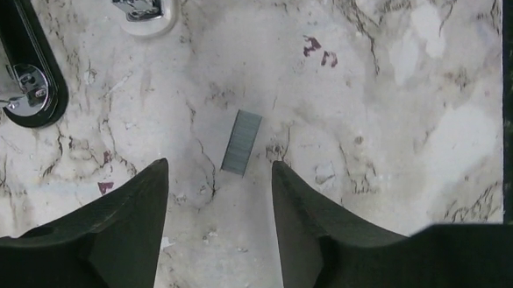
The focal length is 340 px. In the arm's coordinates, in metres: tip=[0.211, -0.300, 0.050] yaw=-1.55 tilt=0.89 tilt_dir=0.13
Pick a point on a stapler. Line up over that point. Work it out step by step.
Stapler: pixel (3, 52)
Going straight down, the gripper lands at: (231, 161)
Gap right in the picture ≈ -0.111 m
Gap up in the picture ≈ 0.055 m
Picture right, in the arm's axes = (cos(yaw), sin(yaw)) = (cos(-1.55), sin(-1.55)) = (0.021, -1.000)
Picture up, in the arm's axes = (-sin(yaw), cos(yaw)) = (1.000, 0.021)
Move = gap right · picture right + gap up · picture up = -0.111 · (0.021, -1.000) + 0.055 · (1.000, 0.021) = (0.053, 0.112) m
Target = tip + move = (0.211, -0.300) + (0.053, 0.112) = (0.264, -0.188) m
Length of the move = √(0.053² + 0.112²) = 0.124 m
Lined up before moving (within 0.02 m)? 0.124 ≥ 0.02, so no
